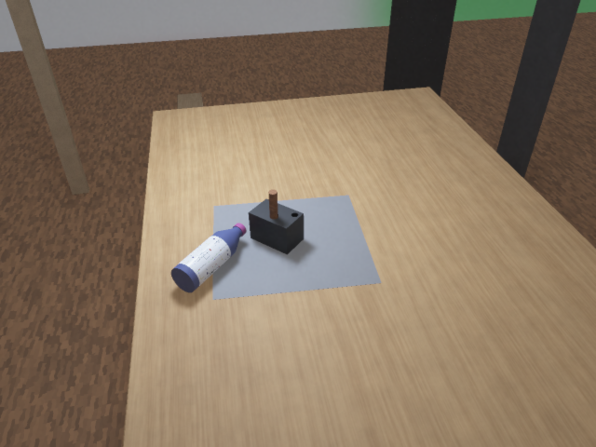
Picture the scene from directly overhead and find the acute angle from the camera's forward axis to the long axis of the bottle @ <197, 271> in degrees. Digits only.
32
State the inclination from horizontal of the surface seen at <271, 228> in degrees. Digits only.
89
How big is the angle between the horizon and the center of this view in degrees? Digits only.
38
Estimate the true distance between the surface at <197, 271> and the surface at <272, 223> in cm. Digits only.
19
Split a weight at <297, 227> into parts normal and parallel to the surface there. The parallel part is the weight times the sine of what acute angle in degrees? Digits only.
90
